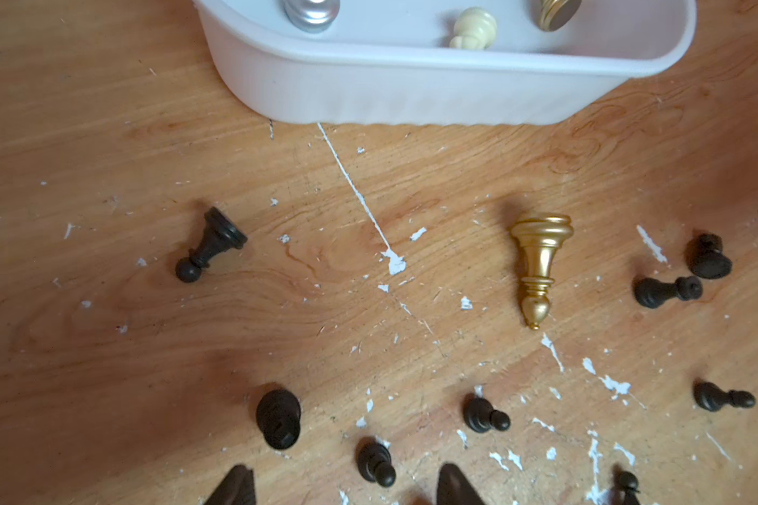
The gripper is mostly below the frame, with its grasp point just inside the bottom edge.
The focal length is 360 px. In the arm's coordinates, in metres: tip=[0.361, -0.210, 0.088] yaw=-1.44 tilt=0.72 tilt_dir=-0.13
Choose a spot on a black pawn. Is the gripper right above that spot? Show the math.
Black pawn: at (375, 463)
Spot straight below the gripper: (307, 433)
Offset right in the picture: about 0.028 m
Offset up in the picture: about -0.011 m
Picture right, in the arm's axes = (cos(yaw), sin(yaw)) = (cos(-1.44), sin(-1.44)) = (0.130, -0.991)
Picture up, in the arm's axes = (-sin(yaw), cos(yaw)) = (0.991, 0.130)
Move = offset right * picture right + offset up * picture up = 0.028 * (0.130, -0.991) + (-0.011) * (0.991, 0.130) = (-0.007, -0.029) m
Target = tip + move = (0.361, -0.210) + (-0.007, -0.029) = (0.354, -0.239) m
Distance to move = sqrt((-0.007)^2 + (-0.029)^2) = 0.030 m
Lined up (within 0.02 m)? 0.030 >= 0.02, so no
